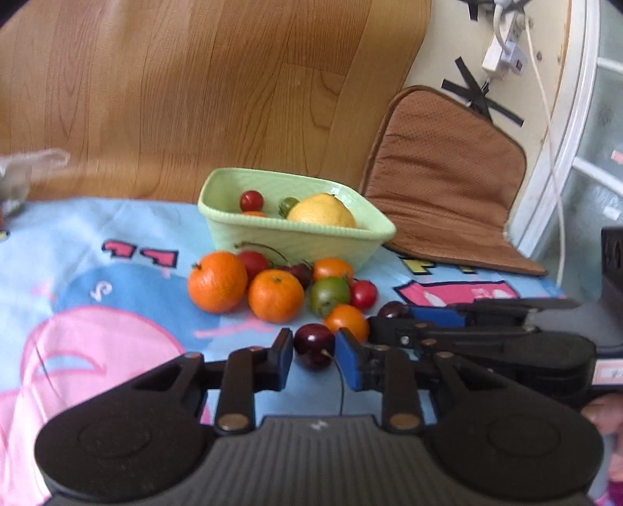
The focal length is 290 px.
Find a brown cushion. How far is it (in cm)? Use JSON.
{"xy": [444, 174], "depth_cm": 42.9}
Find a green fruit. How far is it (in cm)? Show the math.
Location: (329, 292)
Endpoints: (310, 305), (347, 283)
Span in pixels = sqrt((347 - 310)^2 + (305 - 283)^2) = 43 px
True span: about 3.0 cm
Distance = focal length * true span / span in pixels = 290 * 3.0 / 43 = 20.2 cm
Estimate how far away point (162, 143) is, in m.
0.318
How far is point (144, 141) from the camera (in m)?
0.308
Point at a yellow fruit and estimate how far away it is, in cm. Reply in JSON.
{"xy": [319, 209], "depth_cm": 23.6}
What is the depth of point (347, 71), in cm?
31.4
